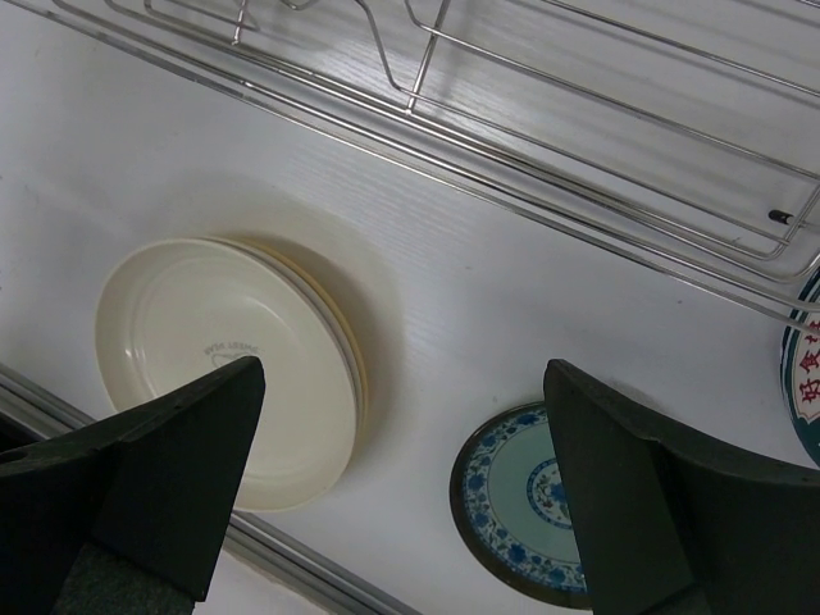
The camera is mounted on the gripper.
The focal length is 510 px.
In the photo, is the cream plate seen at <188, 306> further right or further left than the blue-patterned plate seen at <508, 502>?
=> left
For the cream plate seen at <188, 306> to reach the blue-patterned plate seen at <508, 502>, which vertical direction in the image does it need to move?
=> down
